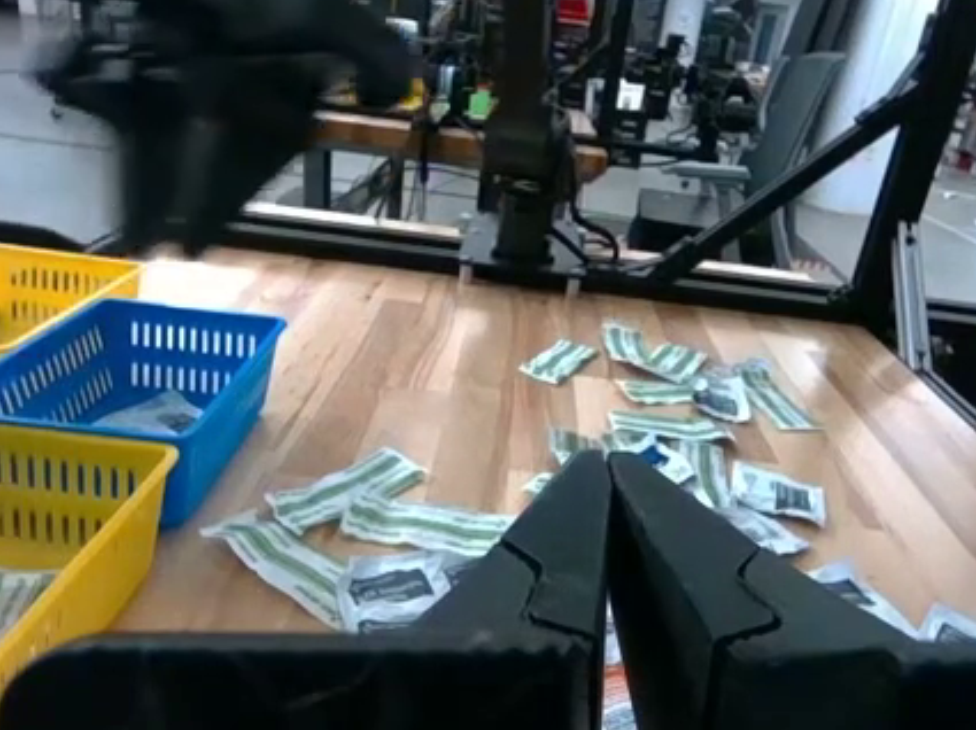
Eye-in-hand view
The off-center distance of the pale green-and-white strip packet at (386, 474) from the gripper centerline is 9.6 centimetres to the left.
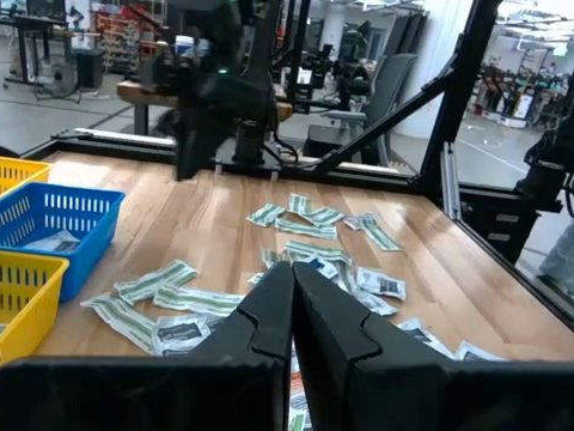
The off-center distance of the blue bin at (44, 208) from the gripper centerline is 25.9 centimetres to the left.
